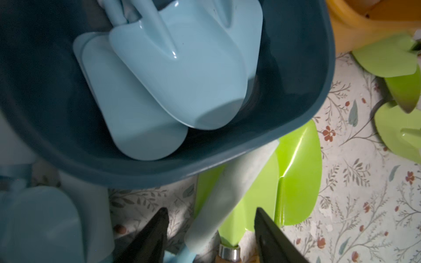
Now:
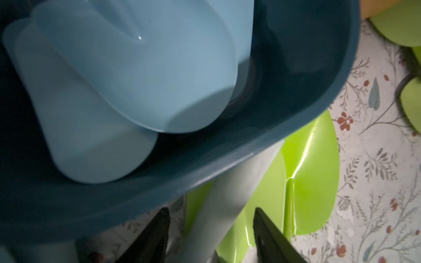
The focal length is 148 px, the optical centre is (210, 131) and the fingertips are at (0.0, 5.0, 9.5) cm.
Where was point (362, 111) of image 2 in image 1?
[343, 126]
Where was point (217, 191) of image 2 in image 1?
[225, 179]
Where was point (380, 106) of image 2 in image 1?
[358, 123]
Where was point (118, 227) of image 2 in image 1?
[140, 205]
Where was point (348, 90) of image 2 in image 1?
[332, 108]
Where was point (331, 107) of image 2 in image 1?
[318, 120]
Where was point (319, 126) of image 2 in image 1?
[307, 135]
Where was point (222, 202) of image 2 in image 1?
[228, 187]
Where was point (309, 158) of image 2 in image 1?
[297, 161]
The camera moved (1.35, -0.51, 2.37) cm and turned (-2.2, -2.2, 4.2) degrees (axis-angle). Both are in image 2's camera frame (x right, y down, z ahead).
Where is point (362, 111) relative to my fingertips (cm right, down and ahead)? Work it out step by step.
In image 1: (343, 126)
Lens distortion: small
With the camera's turn undone = (343, 126) rotated by (2.2, 2.2, -4.2) degrees = (353, 110)
Parallax in x = 353 − 362 = -9 px, too small to triangulate
Estimated depth ≈ 15.2 cm
Right of the camera = (x − centre x) × depth ÷ focal length = (362 − 210) × 15.2 ÷ 148 = 15.6 cm
Down from the camera = (y − centre y) × depth ÷ focal length = (111 − 131) × 15.2 ÷ 148 = -2.1 cm
Offset = (right, down, depth) − fingertips = (15.6, -2.1, 15.2) − (0.0, 5.0, 9.5) = (15.6, -7.1, 5.7) cm
Would the fingertips close on that exact spot? no
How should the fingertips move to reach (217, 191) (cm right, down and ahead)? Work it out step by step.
In image 1: (225, 179)
Lens distortion: small
With the camera's turn undone = (225, 179) rotated by (2.2, 2.2, -4.2) degrees = (234, 172)
Parallax in y = 172 − 191 = -19 px
Pixels from centre = 172 − 131 = 41 px
Depth = (focal length × move down − pixels from centre × move ahead) ÷ parallax = (148 × (-0.51) − 41 × 2.37) ÷ (-19) = (-75.48 − 97.17) ÷ (-19) = -172.65 ÷ (-19) = 9.1 cm
Right of the camera ≈ 0.4 cm
Down from the camera ≈ 3.5 cm
Offset = (right, down, depth) − fingertips = (0.4, 3.5, 9.1) − (0.0, 5.0, 9.5) = (0.4, -1.5, -0.4) cm
Would the fingertips close on that exact spot? maybe
